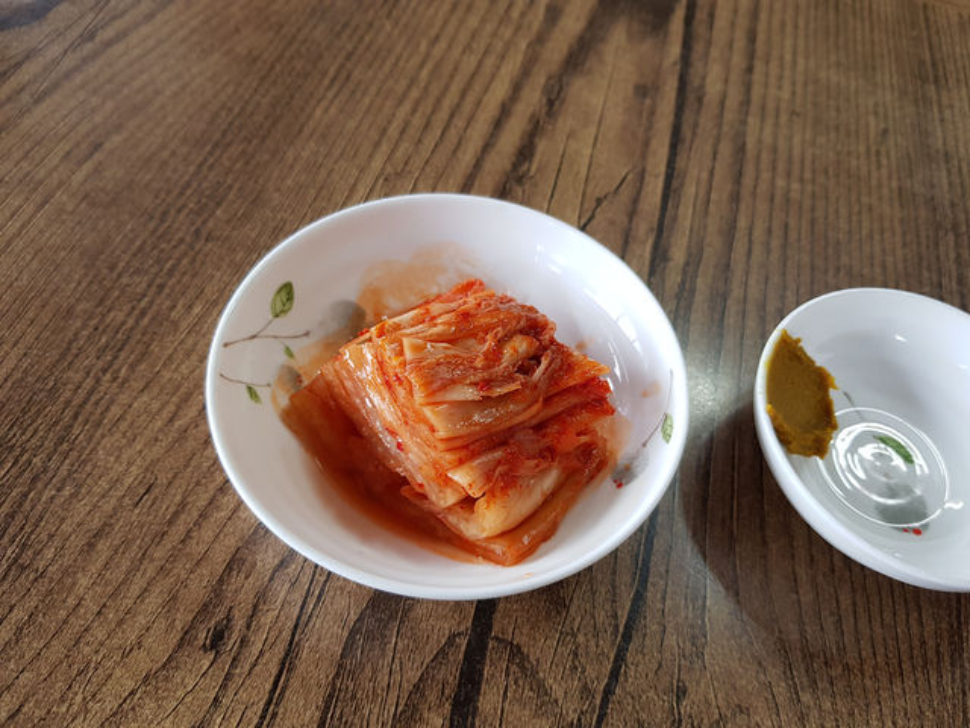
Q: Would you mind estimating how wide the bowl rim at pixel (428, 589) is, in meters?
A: The span of the bowl rim at pixel (428, 589) from edge to edge is 0.118 meters.
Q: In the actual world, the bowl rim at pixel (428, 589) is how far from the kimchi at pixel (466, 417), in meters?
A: In the real scene, the bowl rim at pixel (428, 589) and the kimchi at pixel (466, 417) are separated by 0.050 meters, point to point.
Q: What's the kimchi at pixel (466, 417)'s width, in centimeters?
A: The kimchi at pixel (466, 417) is roughly 8.6 centimeters across.
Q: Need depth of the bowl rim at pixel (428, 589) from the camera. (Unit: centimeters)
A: Along the camera's viewing axis, the bowl rim at pixel (428, 589) is 22.1 centimeters out.
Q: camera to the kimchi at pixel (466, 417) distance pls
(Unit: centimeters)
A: In this image, the depth of the kimchi at pixel (466, 417) is roughly 25.2 centimeters.
